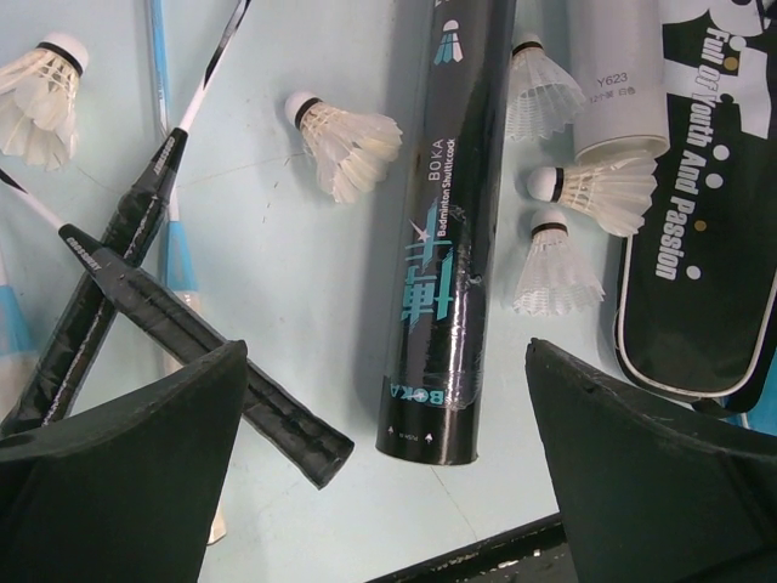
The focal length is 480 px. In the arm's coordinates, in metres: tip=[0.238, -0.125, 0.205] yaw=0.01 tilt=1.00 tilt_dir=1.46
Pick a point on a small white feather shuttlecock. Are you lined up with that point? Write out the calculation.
Small white feather shuttlecock: pixel (39, 84)
Spot straight below the gripper: (342, 349)
Offset right in the picture ≈ -0.184 m
Offset up in the picture ≈ 0.159 m
Picture right, in the arm's axes = (cos(yaw), sin(yaw)) = (cos(0.01), sin(0.01)) = (1.000, 0.010)
Picture up, in the arm's axes = (-sin(yaw), cos(yaw)) = (-0.010, 1.000)
Move = offset right · picture right + offset up · picture up = -0.184 · (1.000, 0.010) + 0.159 · (-0.010, 1.000) = (-0.186, 0.157) m
Target = tip + move = (0.238, -0.125) + (-0.186, 0.157) = (0.052, 0.032) m
Length of the move = √((-0.186)² + 0.157²) = 0.243 m
Lined up (within 0.02 m)? 0.243 ≥ 0.02, so no
